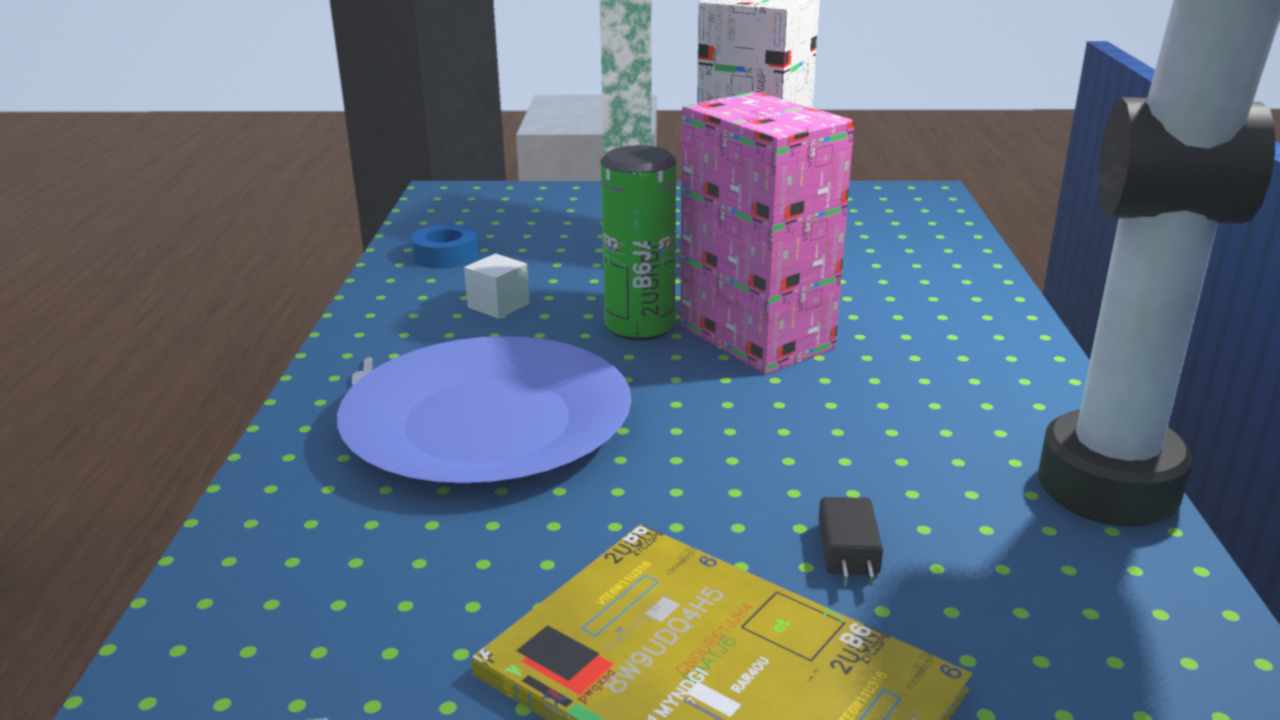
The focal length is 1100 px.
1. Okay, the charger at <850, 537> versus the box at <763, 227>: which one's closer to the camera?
charger
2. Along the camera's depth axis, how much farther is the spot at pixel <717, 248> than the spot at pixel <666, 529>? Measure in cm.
16
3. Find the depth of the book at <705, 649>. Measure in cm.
51
